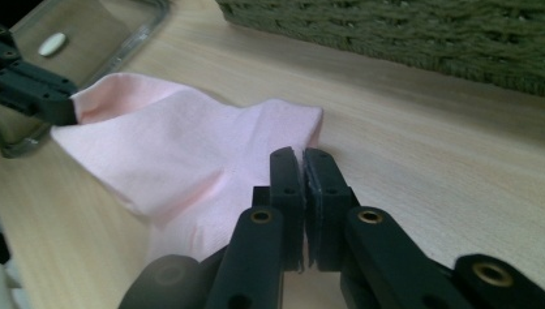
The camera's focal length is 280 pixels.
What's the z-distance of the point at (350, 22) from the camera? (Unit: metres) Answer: 0.153
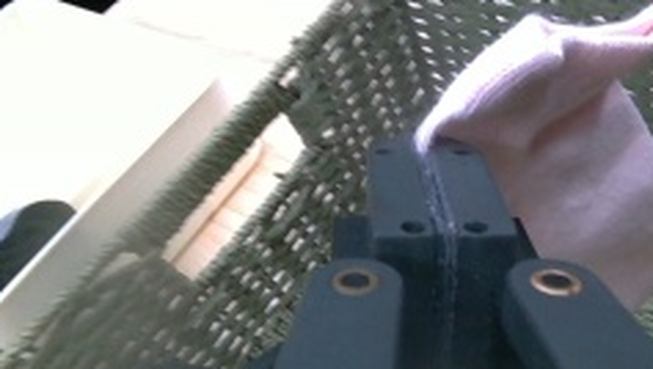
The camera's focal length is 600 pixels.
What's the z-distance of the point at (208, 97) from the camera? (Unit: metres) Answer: 0.339
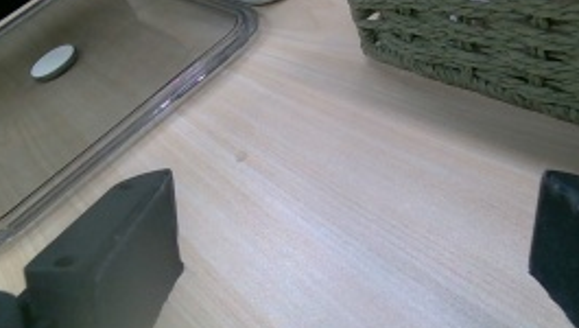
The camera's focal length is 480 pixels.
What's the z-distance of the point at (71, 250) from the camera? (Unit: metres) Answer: 0.071
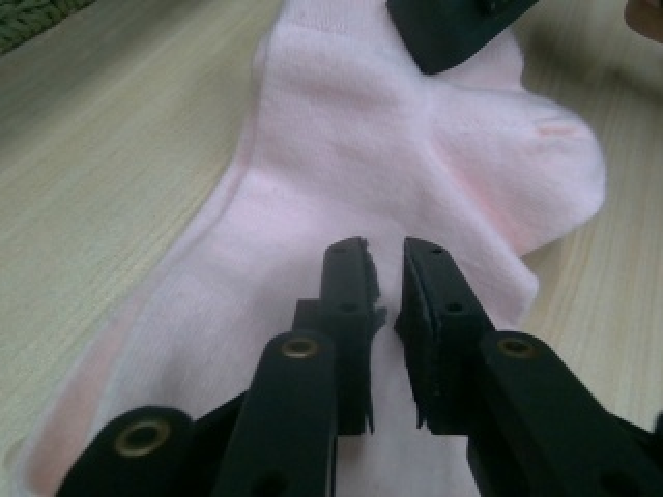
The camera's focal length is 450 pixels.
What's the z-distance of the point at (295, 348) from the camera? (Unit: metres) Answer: 0.066
